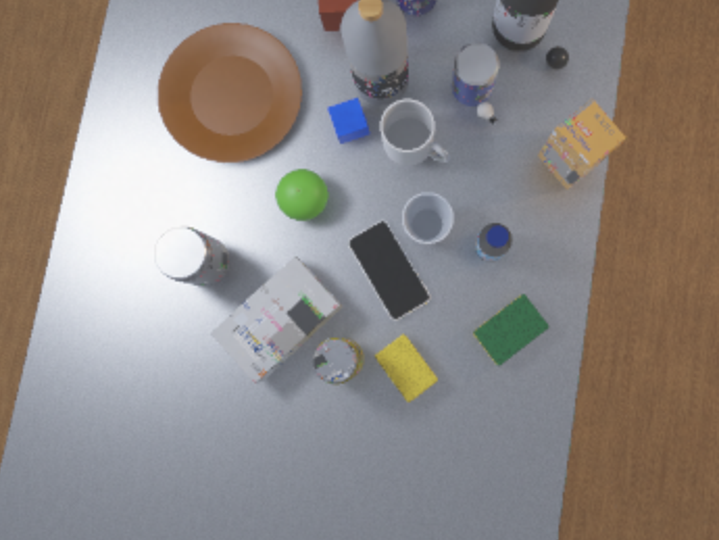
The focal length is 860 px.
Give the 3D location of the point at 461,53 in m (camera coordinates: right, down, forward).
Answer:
(0.149, -0.318, 1.228)

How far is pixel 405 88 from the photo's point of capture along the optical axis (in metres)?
1.34

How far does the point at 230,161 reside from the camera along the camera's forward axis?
1.34 m

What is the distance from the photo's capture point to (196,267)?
121.0 cm

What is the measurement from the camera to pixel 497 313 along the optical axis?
129.2 centimetres

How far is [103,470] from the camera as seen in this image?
1343 mm

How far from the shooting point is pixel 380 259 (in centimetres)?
132.8

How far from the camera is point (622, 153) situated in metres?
2.14

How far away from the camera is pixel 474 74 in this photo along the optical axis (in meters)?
1.22

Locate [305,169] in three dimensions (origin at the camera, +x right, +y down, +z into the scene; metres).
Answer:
(-0.082, -0.153, 1.301)

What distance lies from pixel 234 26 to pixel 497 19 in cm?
41.9

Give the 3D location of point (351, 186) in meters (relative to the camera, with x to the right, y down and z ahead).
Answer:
(-0.013, -0.132, 1.348)

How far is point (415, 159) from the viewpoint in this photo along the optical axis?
130.3 cm
